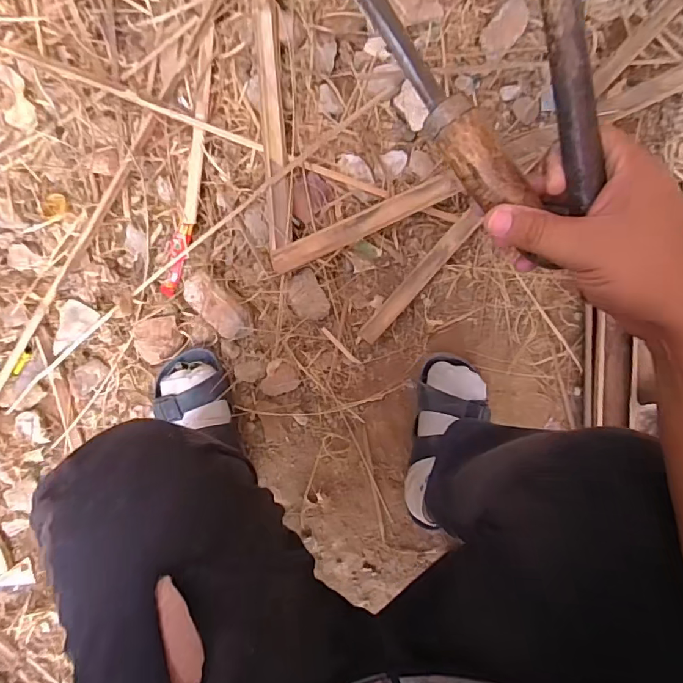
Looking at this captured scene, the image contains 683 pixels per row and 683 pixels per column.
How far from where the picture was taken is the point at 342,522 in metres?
0.784

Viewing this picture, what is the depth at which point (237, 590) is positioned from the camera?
33.1 centimetres

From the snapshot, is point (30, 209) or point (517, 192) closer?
point (517, 192)

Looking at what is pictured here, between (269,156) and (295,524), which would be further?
(295,524)

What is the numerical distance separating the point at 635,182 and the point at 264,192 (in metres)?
0.498

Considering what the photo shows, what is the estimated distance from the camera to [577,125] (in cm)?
26.1

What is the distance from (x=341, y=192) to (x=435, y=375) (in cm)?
30.1

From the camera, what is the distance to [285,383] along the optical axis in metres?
0.728

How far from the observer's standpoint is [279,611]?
362mm

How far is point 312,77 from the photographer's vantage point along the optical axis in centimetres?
68.5

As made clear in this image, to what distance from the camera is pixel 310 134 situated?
2.257 feet

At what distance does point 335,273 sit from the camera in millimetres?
709

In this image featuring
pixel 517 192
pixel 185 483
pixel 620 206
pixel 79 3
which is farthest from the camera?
pixel 79 3

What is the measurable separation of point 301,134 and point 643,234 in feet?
1.759

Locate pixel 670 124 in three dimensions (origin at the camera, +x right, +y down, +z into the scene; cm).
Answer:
(49.6, -32.8, 72.5)

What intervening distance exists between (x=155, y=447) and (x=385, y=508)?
53.5 centimetres

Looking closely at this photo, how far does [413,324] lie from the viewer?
0.737 m

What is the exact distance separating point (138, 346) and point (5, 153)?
331 mm

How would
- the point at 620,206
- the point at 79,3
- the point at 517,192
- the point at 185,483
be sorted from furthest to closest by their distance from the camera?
the point at 79,3
the point at 185,483
the point at 517,192
the point at 620,206

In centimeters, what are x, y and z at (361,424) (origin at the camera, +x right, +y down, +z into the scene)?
(3.2, 13.1, 75.9)

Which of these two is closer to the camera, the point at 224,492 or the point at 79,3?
the point at 224,492

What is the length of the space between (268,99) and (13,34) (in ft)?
1.193

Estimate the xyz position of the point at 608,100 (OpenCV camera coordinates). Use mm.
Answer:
(393, -355, 708)
